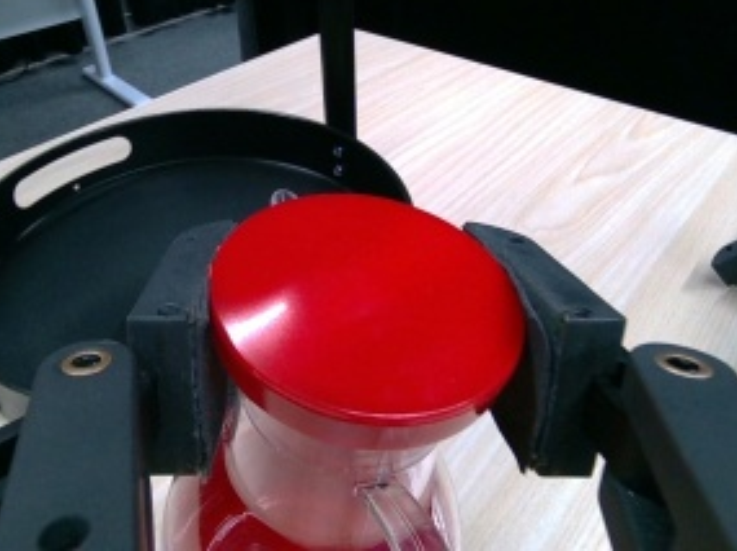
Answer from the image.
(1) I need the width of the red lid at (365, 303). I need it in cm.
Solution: About 4.4cm.
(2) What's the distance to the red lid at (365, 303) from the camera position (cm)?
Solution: Around 8.1cm.
